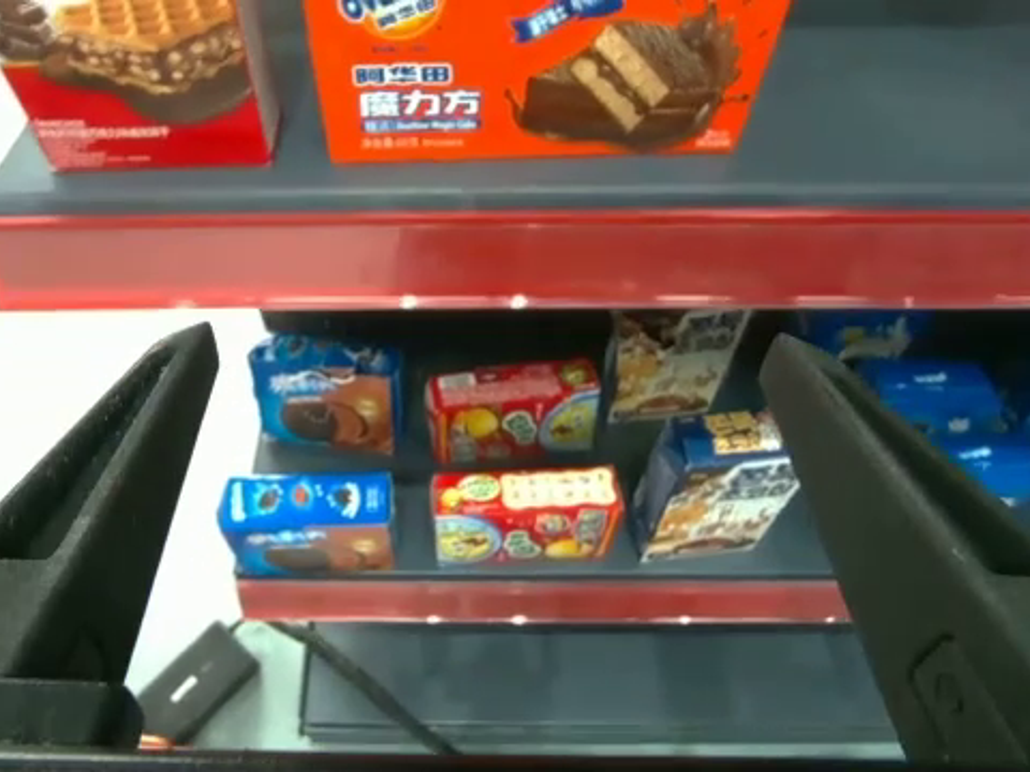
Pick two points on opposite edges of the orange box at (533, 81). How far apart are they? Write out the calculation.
True size ~ 16.2 cm
Endpoints: (318, 81), (758, 81)
Apparent size = 758 - 318 = 440 px
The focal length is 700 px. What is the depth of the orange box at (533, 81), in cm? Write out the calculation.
Distance from the camera = focal length * true size / apparent size = 700 * 16.2 / 440 = 25.8 cm
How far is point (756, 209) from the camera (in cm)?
26.8
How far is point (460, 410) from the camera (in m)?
0.595
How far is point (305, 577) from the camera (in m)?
0.582
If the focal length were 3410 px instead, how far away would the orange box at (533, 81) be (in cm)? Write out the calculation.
Distance from the camera = focal length * true size / apparent size = 3410 * 16.2 / 440 = 125.5 cm
